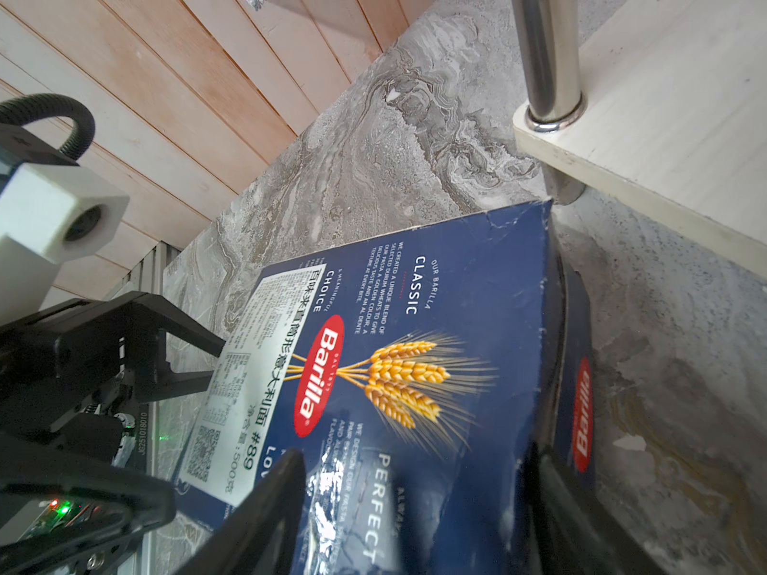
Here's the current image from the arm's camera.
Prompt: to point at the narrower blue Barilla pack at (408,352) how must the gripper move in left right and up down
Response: Left 0.3 centimetres, up 0.9 centimetres.

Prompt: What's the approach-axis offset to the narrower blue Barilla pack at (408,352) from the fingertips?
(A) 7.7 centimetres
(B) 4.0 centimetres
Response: (B)

